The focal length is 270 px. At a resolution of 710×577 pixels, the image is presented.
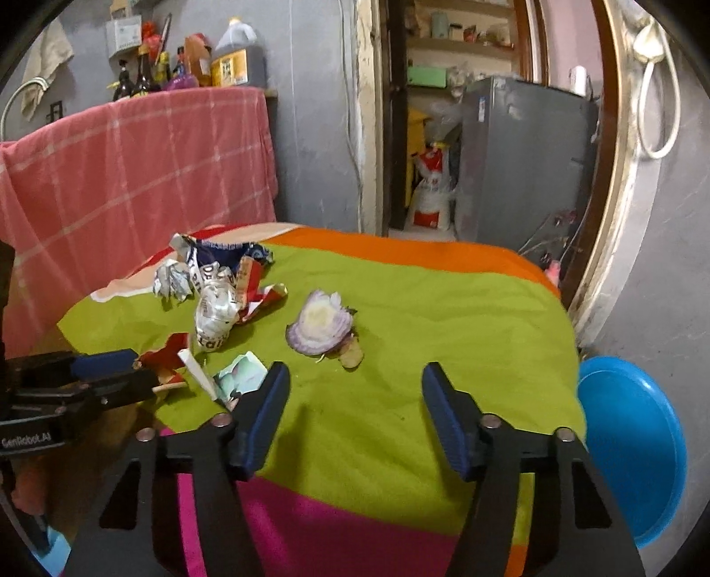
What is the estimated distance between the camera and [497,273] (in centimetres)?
22.4

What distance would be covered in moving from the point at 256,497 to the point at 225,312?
0.121 m

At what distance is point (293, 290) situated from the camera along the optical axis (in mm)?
233

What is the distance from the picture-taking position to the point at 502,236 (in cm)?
94.9

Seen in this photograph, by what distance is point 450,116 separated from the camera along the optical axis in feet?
4.064

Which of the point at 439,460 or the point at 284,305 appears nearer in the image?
the point at 439,460

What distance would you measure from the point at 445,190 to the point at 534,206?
2.107 feet

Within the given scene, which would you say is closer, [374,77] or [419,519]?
[419,519]

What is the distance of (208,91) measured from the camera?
1.086 ft

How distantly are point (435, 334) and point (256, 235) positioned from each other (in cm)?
25.3

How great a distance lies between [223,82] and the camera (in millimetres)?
455

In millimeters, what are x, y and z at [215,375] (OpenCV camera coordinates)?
(-92, 54, 161)

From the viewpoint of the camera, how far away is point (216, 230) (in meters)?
0.369

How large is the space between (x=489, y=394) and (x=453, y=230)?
1501 millimetres

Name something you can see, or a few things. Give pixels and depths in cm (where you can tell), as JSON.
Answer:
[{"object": "white sack", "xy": [431, 191], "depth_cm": 142.2}, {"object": "pink checked cloth", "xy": [133, 169], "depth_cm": 25.6}, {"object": "large oil jug", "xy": [235, 58]}, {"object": "grey refrigerator", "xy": [524, 156], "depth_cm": 75.3}]

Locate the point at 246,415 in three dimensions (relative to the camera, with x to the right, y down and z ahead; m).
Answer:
(-0.035, 0.040, 0.080)

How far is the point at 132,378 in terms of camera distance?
0.362 feet
